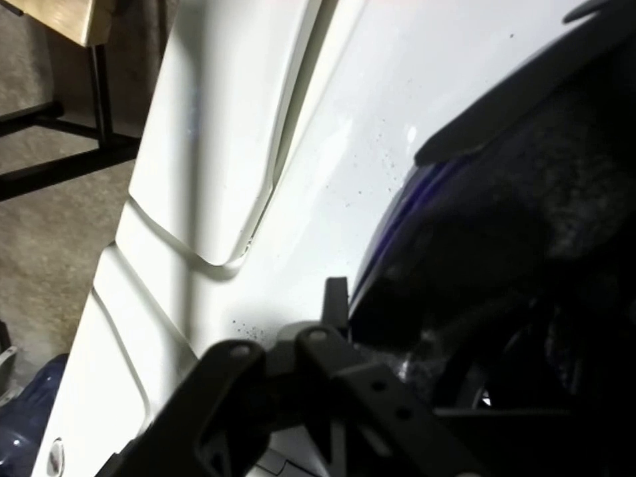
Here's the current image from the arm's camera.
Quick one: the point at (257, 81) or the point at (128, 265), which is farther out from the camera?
the point at (128, 265)
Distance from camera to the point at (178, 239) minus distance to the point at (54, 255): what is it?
roughly -1331 mm
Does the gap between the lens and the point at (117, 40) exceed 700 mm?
yes
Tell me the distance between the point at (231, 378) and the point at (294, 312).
roughly 256 mm
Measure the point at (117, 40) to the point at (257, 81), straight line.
roughly 1038 mm
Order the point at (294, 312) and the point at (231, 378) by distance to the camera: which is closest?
the point at (231, 378)
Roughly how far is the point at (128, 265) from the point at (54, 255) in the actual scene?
roughly 1462 mm
